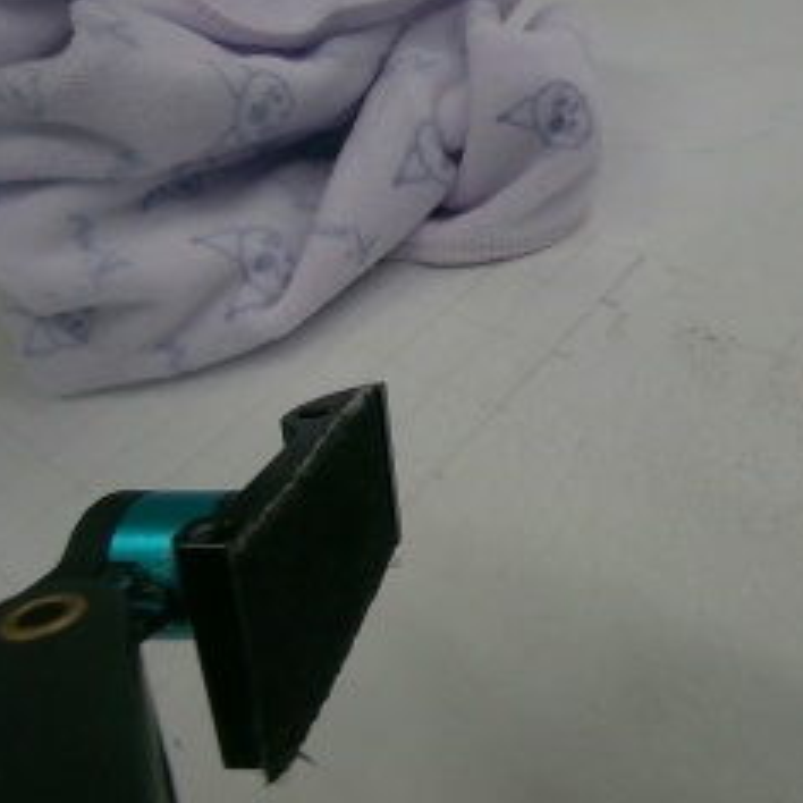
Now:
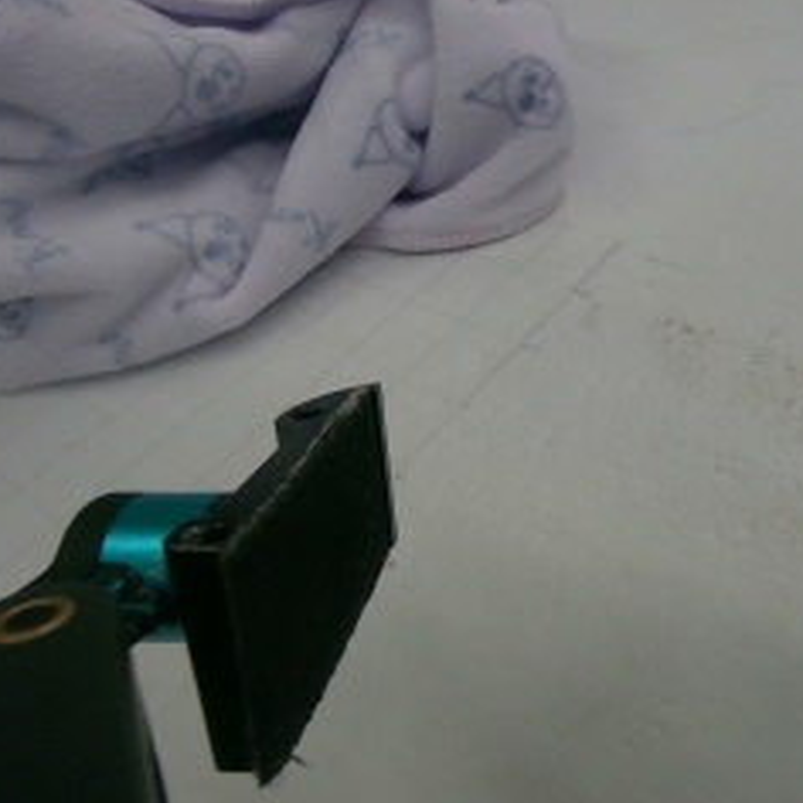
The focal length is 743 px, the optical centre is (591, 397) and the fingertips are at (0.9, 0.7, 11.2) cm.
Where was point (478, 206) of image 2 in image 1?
[510, 221]
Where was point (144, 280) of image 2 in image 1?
[198, 291]
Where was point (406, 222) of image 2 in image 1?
[441, 237]
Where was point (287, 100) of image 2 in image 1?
[328, 122]
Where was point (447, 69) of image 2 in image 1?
[481, 93]
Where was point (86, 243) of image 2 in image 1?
[147, 256]
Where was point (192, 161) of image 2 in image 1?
[239, 180]
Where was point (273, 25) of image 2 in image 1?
[319, 52]
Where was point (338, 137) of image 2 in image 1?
[379, 157]
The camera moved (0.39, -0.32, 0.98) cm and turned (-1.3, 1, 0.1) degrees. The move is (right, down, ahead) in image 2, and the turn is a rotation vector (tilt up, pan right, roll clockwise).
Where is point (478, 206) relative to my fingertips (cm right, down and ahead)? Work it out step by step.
In image 1: (510, 221)
Lens distortion: small
Without the rotation = (510, 221) rotated by (1.3, -1, -0.1) degrees = (496, 203)
Disparity in x = 496 - 478 = 18 px
Pixels from centre = 496 - 591 = -95 px
Depth = (focal length · move right - pixels from centre · move ahead) / disparity = (743 · 0.39 - (-95) · 0.98) / 18 = (289.77 - (-93.1)) / 18 = 382.87 / 18 = 21.3 cm
Right of the camera = (x - centre x) · depth / focal length = (478 - 591) · 21.3 / 743 = -3.2 cm
Down from the camera = (y - centre y) · depth / focal length = (206 - 397) · 21.3 / 743 = -5.5 cm
From the fingertips = (right, down, depth) - fingertips = (-3.2, -5.5, 21.3) - (0.9, 0.7, 11.2) = (-4.1, -6.2, 10.1) cm
Between the fingers? no
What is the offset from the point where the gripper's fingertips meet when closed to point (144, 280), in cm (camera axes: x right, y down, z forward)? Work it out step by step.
In image 1: (198, 291)
Lens distortion: small
Without the rotation = (198, 291) rotated by (1.3, -1, -0.1) degrees = (180, 273)
Disparity in x = 180 - 144 = 36 px
Pixels from centre = 180 - 591 = -411 px
Depth = (focal length · move right - pixels from centre · move ahead) / disparity = (743 · 0.39 - (-411) · 0.98) / 36 = (289.77 - (-402.78)) / 36 = 692.55 / 36 = 19.2 cm
Right of the camera ≈ -11.7 cm
Down from the camera ≈ -3.0 cm
From the fingertips = (right, down, depth) - fingertips = (-11.7, -3.0, 19.2) - (0.9, 0.7, 11.2) = (-12.6, -3.7, 8.0) cm
Between the fingers? no
